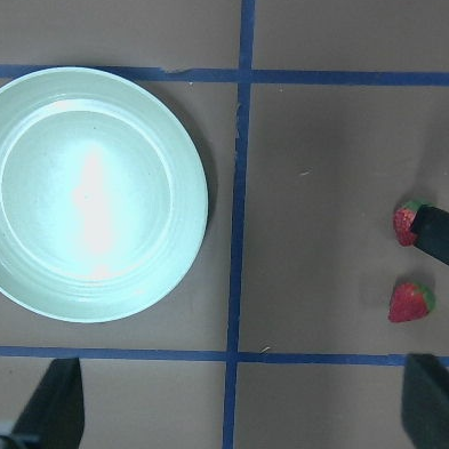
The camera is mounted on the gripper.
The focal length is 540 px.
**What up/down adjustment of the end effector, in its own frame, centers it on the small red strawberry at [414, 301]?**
2.8 in down

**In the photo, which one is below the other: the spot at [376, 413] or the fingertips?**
the spot at [376, 413]

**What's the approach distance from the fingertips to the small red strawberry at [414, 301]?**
10.8 in

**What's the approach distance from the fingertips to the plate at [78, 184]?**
10.7 in

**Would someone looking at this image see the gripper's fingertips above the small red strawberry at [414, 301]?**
no

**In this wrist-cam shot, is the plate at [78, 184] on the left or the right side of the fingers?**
left

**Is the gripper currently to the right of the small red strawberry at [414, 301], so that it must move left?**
no

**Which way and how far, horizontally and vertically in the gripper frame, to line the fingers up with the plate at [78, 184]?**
4.6 in left, then 1.0 in up

